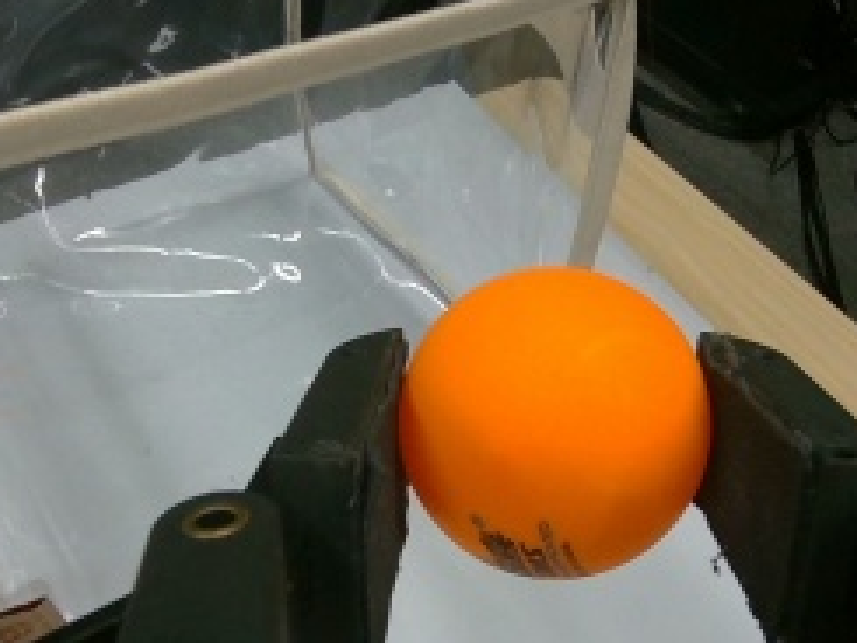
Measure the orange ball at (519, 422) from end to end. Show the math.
True span ≈ 3.3 cm
Edge pixels: (400, 422), (708, 422)
Span in pixels = 708 - 400 = 308 px
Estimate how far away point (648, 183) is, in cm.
51.1
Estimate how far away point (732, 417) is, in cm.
8.1
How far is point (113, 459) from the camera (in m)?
0.326
